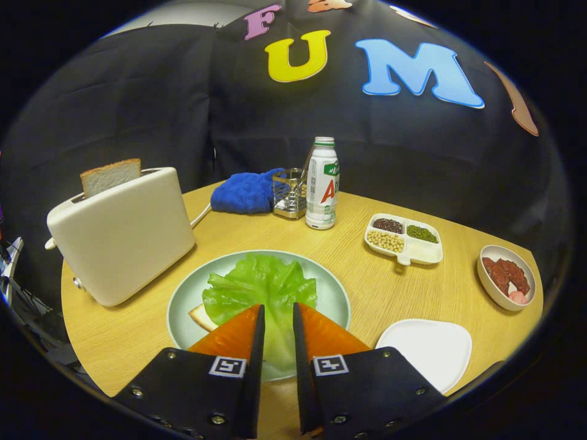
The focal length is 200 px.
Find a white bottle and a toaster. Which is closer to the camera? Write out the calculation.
White bottle: pixel (322, 165), depth: about 34.4 cm
Toaster: pixel (121, 233), depth: about 19.3 cm
Compare the depths: 19.3 < 34.4
Answer: toaster
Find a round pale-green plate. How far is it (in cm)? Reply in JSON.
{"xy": [333, 306], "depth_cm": 20.8}
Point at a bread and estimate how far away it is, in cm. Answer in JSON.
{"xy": [197, 313], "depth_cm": 18.1}
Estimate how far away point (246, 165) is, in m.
0.898
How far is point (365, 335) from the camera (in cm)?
17.9
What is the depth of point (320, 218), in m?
0.396
